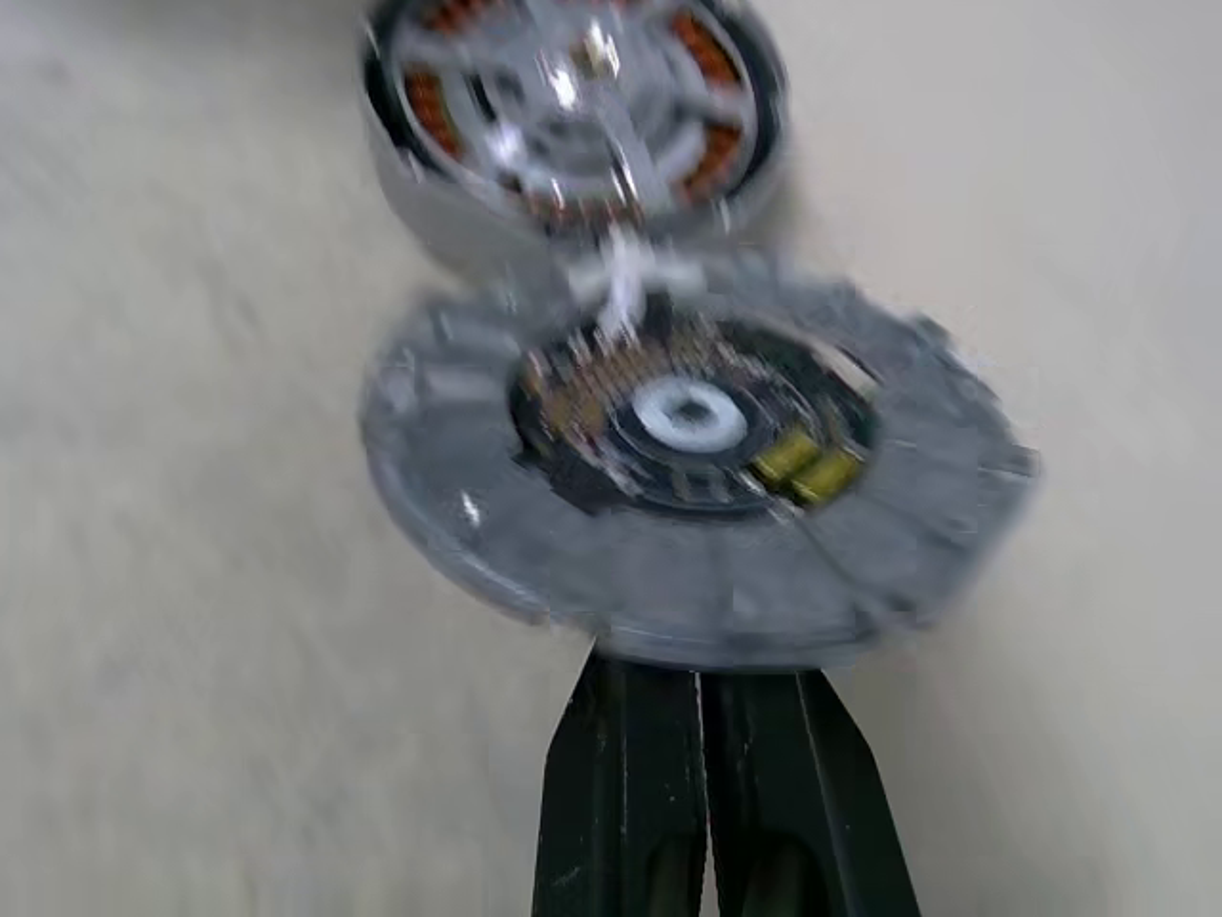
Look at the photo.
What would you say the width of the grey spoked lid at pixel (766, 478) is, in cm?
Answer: 7.7
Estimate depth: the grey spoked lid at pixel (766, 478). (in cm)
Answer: 9.6
